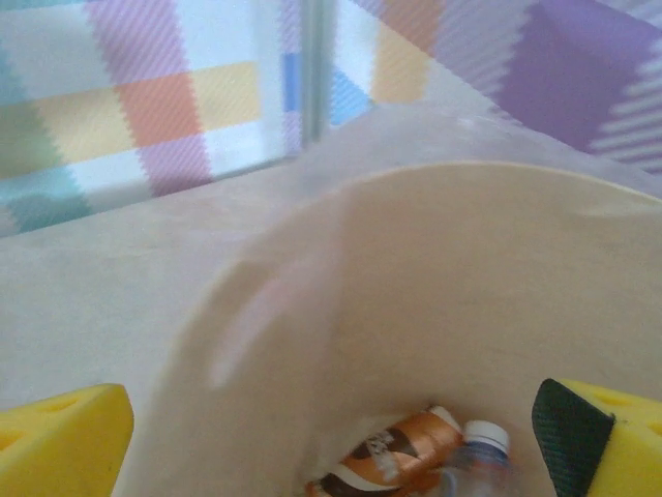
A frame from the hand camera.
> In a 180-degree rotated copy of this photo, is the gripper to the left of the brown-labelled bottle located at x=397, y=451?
no
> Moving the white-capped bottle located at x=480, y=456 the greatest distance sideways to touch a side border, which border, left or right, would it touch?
left
